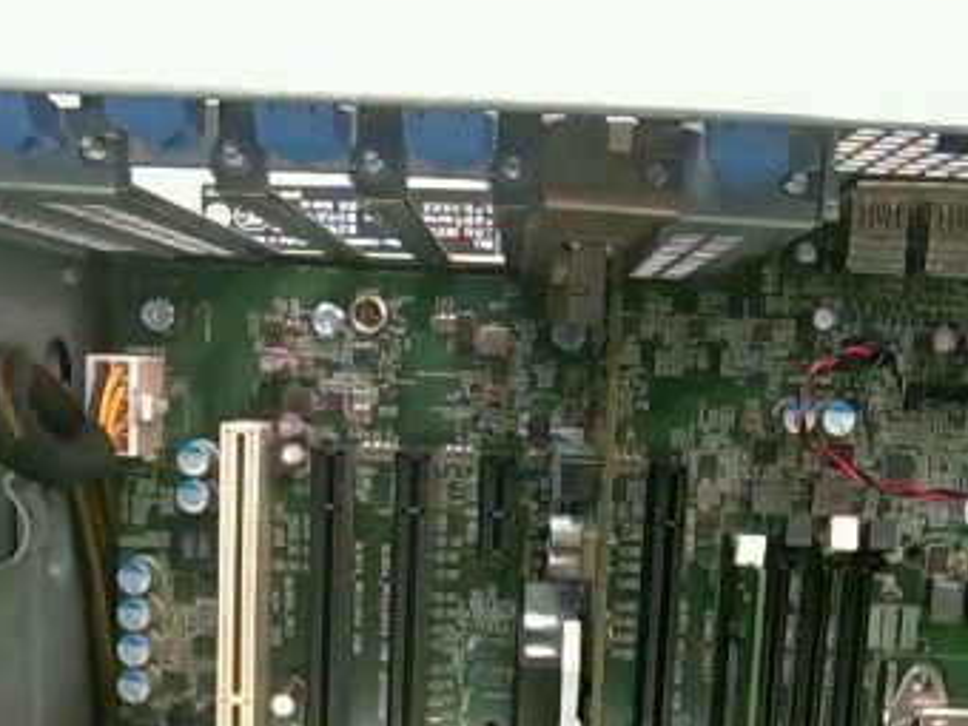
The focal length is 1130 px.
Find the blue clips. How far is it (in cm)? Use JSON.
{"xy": [303, 126], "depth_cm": 15.2}
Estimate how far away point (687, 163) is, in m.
0.16
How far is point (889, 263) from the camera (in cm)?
25.5
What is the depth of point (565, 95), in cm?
12.1
